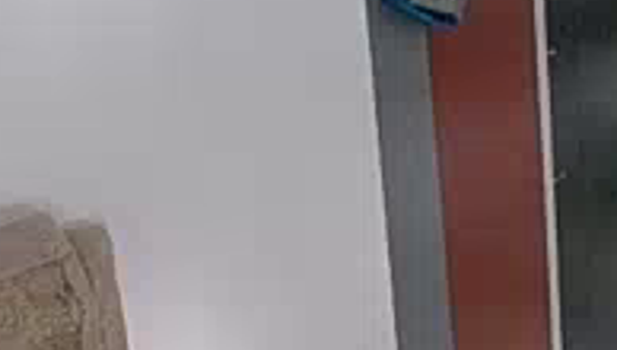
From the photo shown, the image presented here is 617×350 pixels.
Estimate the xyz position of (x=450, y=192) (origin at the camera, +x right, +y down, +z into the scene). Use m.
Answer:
(0.436, 0.055, 2.250)

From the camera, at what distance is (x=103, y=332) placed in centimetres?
26.2

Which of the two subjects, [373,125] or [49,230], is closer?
[49,230]

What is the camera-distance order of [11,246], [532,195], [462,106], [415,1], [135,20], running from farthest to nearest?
[532,195]
[462,106]
[415,1]
[135,20]
[11,246]

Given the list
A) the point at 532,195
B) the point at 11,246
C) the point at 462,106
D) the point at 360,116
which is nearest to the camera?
the point at 11,246

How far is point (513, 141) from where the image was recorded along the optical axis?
263.1 centimetres

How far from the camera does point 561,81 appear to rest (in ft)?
9.84

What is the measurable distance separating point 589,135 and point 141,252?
3.31 metres

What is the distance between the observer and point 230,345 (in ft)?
1.07

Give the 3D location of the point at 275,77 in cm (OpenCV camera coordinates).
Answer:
(-1.8, -4.8, 34.5)

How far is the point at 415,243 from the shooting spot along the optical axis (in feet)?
6.81

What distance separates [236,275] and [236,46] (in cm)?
10.9

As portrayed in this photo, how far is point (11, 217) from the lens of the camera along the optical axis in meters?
0.24

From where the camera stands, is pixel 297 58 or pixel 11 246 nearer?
pixel 11 246

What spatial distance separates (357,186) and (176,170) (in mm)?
134

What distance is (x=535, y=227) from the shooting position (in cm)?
283.8

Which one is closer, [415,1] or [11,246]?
[11,246]

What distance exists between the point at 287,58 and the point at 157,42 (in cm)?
8.3

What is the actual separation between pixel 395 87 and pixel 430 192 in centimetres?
36.9

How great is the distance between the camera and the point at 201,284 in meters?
0.31

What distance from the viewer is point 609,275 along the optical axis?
3.60 metres

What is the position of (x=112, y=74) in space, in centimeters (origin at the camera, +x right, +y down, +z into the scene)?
(-8.0, -4.1, 27.2)

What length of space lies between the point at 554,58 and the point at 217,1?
112.46 inches
